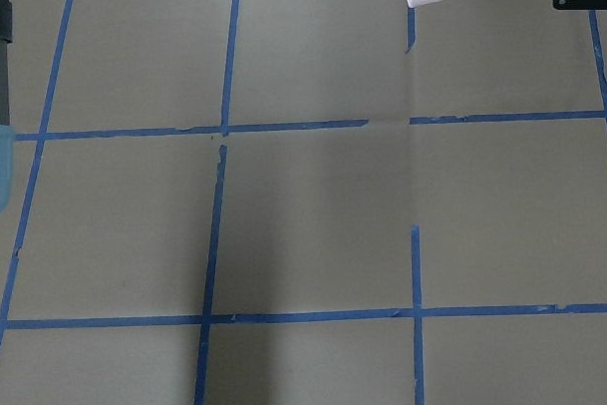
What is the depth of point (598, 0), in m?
0.473
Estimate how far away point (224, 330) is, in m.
0.790
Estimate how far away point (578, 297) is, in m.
0.784
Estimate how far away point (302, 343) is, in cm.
77.8
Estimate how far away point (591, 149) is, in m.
0.859
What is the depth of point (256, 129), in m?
0.897
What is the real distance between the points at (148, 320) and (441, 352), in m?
0.336
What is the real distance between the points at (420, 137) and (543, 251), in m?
0.204
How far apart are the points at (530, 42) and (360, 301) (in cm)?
40.2
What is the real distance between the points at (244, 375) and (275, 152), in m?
0.266
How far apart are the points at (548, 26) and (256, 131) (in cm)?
41.0
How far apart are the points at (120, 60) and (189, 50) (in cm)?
9.6
